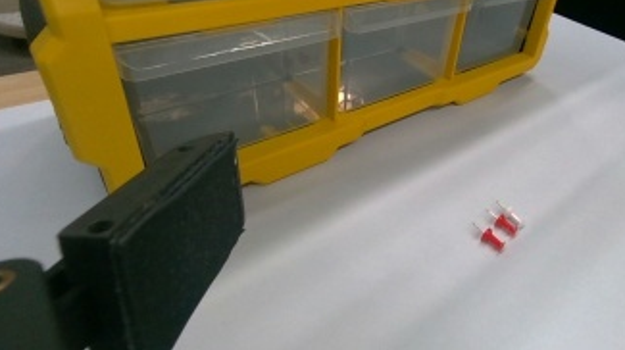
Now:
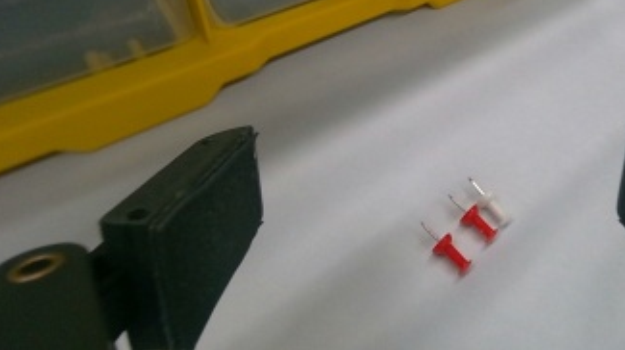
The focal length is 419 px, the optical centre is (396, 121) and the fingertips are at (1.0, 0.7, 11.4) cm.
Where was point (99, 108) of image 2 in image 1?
[274, 157]
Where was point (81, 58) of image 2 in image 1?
[259, 129]
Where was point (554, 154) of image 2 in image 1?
[547, 190]
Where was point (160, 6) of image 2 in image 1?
[299, 99]
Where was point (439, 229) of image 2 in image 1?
[483, 227]
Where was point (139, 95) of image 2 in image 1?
[295, 150]
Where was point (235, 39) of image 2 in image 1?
[349, 119]
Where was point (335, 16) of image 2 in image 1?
[402, 108]
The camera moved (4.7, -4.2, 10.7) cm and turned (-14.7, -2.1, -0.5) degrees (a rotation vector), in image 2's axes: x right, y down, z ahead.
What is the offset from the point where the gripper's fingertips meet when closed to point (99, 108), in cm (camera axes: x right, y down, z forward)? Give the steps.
In image 1: (274, 157)
Lens distortion: small
Without the rotation = (274, 157) rotated by (14.7, 2.1, 0.5) degrees = (289, 48)
Disparity in x = 289 − 99 = 190 px
Pixels from centre = 289 − 396 = -107 px
Depth = (focal length × move right − pixels from centre × move ahead) / disparity = (419 × 4.7 − (-107) × 10.7) / 190 = (1969.3 − (-1144.9)) / 190 = 3114.2 / 190 = 16.4 cm
Right of the camera ≈ -11.8 cm
Down from the camera ≈ -0.5 cm
From the fingertips = (right, down, depth) − fingertips = (-11.8, -0.5, 16.4) − (1.0, 0.7, 11.4) = (-12.8, -1.2, 5.0) cm
Between the fingers? no
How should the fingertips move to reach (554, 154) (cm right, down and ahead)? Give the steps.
In image 1: (547, 190)
Lens distortion: small
Without the rotation = (547, 190) rotated by (14.7, 2.1, 0.5) degrees = (563, 83)
Disparity in y = 83 − 154 = -71 px
Pixels from centre = 83 − 121 = -38 px
Depth = (focal length × move down − pixels from centre × move ahead) / disparity = (419 × (-4.2) − (-38) × 10.7) / (-71) = (-1759.8 − (-406.6)) / (-71) = -1353.2 / (-71) = 19.1 cm
Right of the camera = (x − centre x) × depth / focal length = (554 − 396) × 19.1 / 419 = 7.2 cm
Down from the camera = (y − centre y) × depth / focal length = (154 − 121) × 19.1 / 419 = 1.5 cm
From the fingertips = (right, down, depth) − fingertips = (7.2, 1.5, 19.1) − (1.0, 0.7, 11.4) = (6.2, 0.8, 7.7) cm
Between the fingers? no
